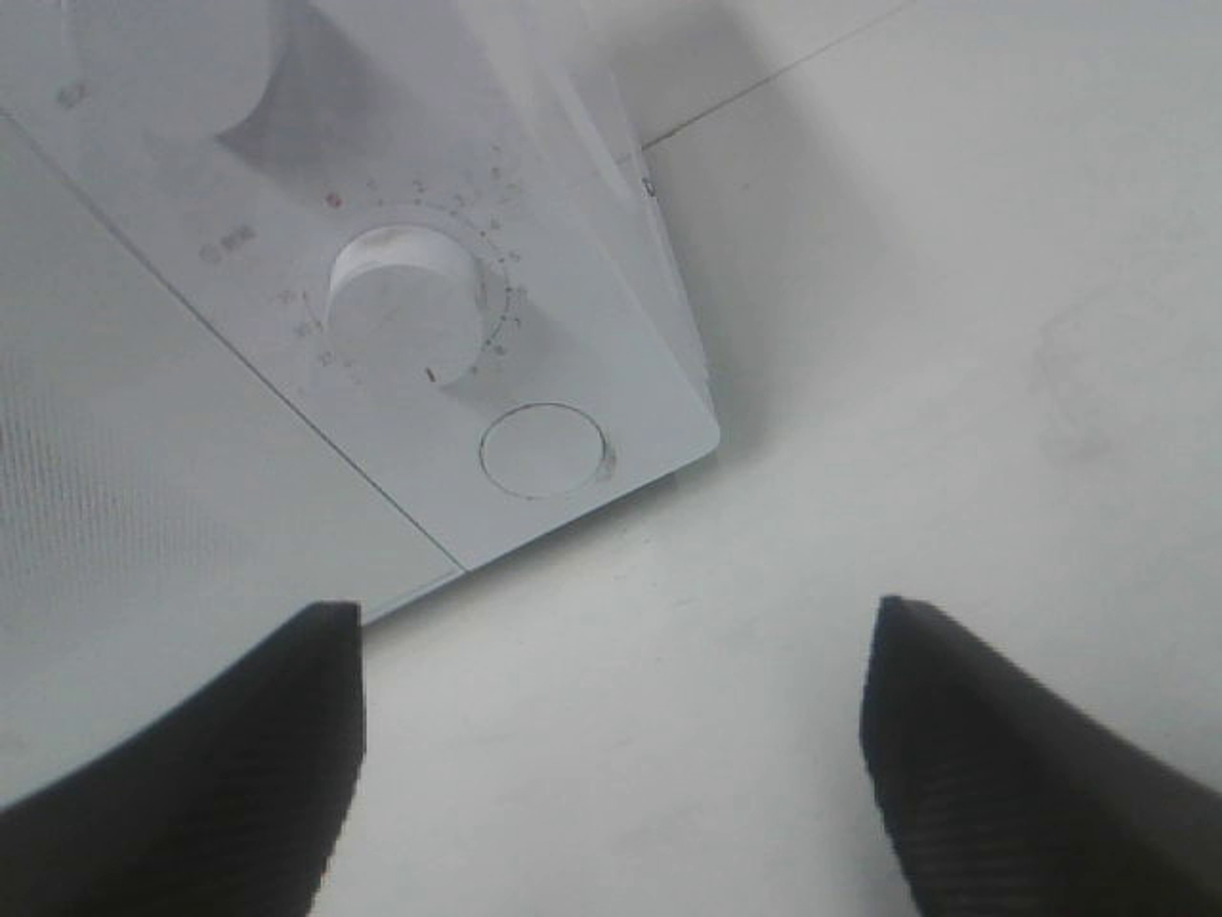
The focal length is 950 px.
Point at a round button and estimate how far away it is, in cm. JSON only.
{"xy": [545, 451], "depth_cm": 27.0}
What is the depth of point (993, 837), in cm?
8.7
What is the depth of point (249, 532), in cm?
27.9
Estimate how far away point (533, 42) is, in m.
0.27
